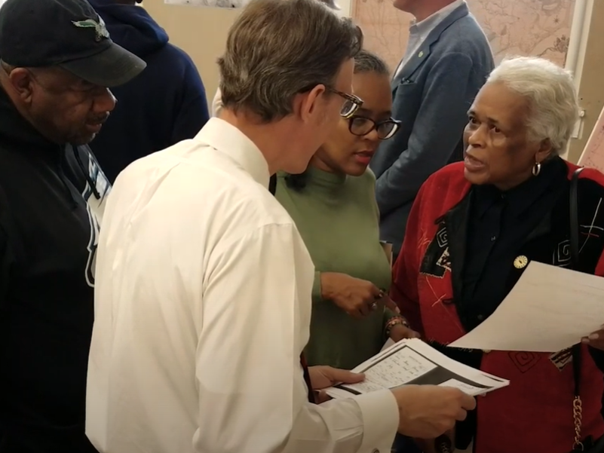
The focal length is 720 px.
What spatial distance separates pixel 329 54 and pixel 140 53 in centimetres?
109

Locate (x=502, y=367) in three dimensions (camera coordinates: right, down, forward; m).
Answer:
(0.45, 0.31, 1.60)

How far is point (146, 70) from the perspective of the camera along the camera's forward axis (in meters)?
1.96

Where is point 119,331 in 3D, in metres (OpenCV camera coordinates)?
(-0.24, 0.14, 0.95)

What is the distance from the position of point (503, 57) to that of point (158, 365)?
309cm

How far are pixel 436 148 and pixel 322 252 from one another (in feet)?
2.42

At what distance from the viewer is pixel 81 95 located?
1.36 m

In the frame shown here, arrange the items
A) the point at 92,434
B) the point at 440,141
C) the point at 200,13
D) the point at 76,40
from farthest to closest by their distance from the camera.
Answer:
the point at 200,13, the point at 440,141, the point at 76,40, the point at 92,434

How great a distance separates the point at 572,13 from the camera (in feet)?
11.2

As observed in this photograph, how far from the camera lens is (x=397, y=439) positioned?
1933mm

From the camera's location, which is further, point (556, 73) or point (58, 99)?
point (556, 73)

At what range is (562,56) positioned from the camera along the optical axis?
3.50m

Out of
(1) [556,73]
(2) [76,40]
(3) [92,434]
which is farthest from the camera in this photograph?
(1) [556,73]

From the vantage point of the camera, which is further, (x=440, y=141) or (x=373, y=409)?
(x=440, y=141)

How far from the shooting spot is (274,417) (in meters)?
0.87

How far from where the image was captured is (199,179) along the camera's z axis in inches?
36.2

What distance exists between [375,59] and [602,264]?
2.13ft

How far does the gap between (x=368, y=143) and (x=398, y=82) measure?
0.75 m

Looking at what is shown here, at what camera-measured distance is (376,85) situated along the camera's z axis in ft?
5.09

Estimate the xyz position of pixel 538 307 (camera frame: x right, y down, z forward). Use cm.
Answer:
(44, 15, 135)

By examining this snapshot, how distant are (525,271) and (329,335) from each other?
0.46 m

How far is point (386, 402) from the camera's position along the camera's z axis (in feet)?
3.50

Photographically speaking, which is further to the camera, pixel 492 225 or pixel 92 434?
pixel 492 225
